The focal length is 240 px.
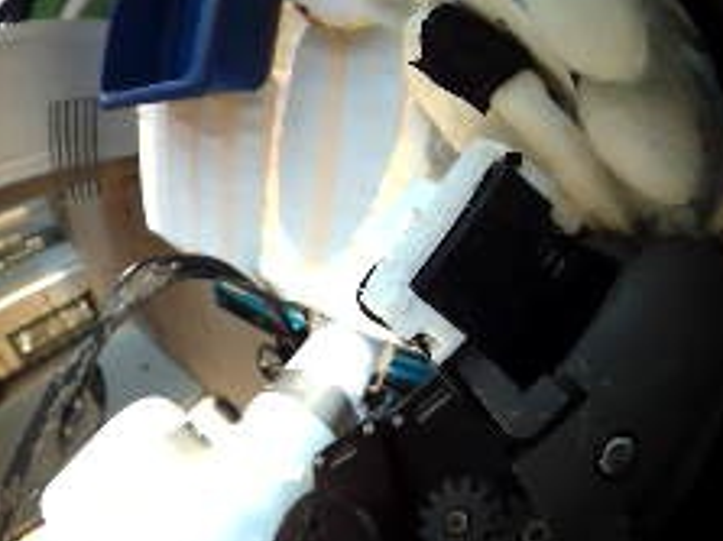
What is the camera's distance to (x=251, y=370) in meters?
1.950

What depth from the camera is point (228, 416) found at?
2.501 meters

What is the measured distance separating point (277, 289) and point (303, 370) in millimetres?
109

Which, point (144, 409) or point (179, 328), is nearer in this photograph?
point (144, 409)

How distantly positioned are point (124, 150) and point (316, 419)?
1.556 m

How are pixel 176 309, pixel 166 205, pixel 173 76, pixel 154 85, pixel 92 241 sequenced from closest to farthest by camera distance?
pixel 154 85 < pixel 173 76 < pixel 166 205 < pixel 176 309 < pixel 92 241

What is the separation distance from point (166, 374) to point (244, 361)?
1910 mm

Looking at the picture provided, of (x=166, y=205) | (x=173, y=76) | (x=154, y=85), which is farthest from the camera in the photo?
(x=166, y=205)

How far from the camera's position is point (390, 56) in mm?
157

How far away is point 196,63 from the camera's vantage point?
10.5 centimetres

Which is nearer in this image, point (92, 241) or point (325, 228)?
point (325, 228)

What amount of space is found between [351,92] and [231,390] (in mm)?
2938

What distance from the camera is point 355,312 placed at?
26.9 cm

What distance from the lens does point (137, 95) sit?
0.423 feet

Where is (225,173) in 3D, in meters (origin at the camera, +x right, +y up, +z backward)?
(-0.159, 0.117, -0.250)

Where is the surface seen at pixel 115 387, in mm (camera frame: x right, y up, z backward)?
(-3222, -1756, -2110)

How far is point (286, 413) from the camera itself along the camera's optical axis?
198 mm

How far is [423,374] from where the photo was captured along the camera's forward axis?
1.197 ft

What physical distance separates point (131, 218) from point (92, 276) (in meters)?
3.474

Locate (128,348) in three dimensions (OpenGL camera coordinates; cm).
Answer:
(-351.0, -134.3, -265.4)

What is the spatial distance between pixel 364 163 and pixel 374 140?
0.021m

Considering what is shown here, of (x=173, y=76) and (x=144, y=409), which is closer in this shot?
(x=144, y=409)

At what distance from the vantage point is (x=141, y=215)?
1.685 meters
